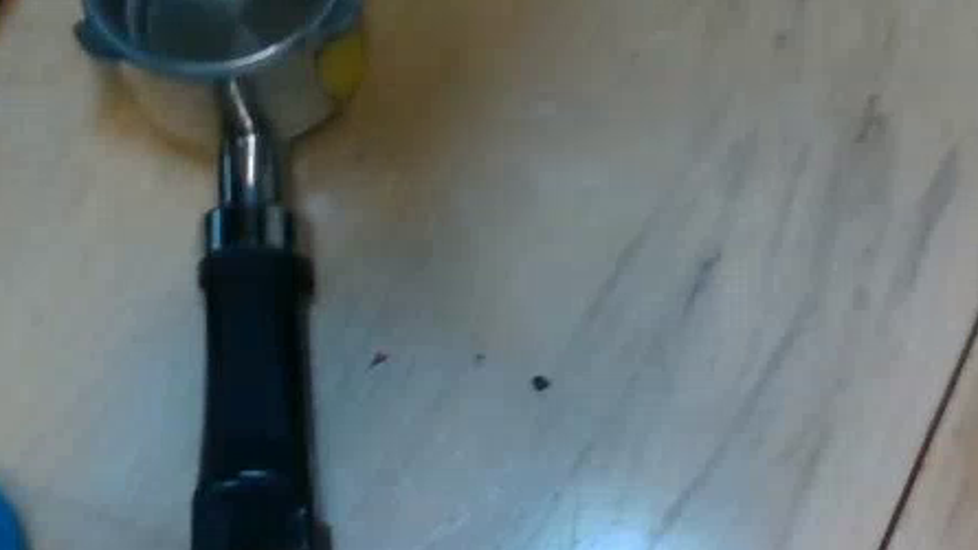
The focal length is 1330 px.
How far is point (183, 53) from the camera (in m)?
0.31
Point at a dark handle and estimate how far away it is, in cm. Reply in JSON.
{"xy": [256, 513], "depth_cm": 27.8}
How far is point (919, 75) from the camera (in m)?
0.33
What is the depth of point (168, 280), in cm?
31.6
